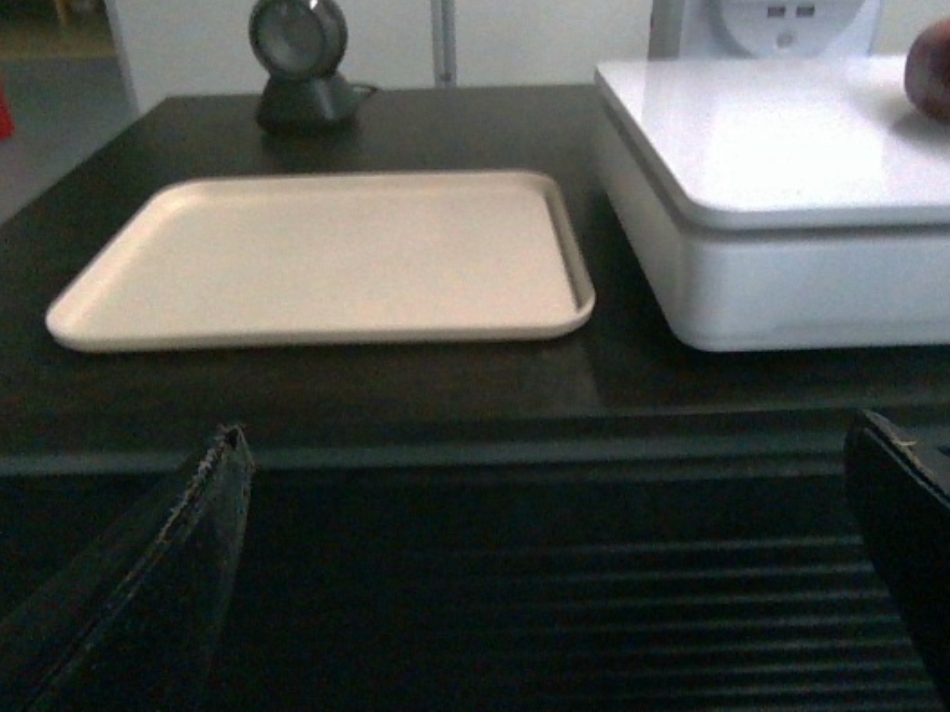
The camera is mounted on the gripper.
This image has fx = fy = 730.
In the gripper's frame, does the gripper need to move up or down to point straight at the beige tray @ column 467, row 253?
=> Move the gripper down.
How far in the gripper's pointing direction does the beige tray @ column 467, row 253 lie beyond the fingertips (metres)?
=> Around 0.347 m forward.
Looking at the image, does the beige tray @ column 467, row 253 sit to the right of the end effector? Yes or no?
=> no
